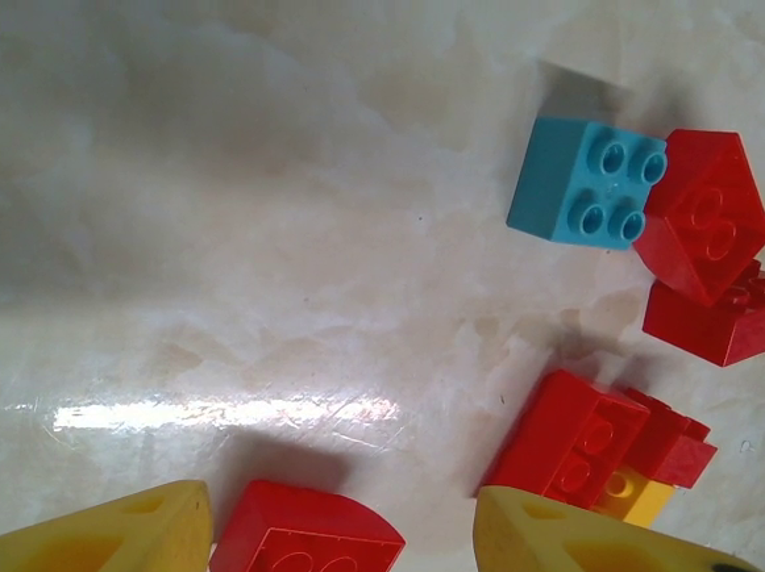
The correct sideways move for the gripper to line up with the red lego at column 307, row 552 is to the left.
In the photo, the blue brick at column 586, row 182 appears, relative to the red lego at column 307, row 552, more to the right.
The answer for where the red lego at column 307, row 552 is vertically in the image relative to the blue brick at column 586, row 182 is down.
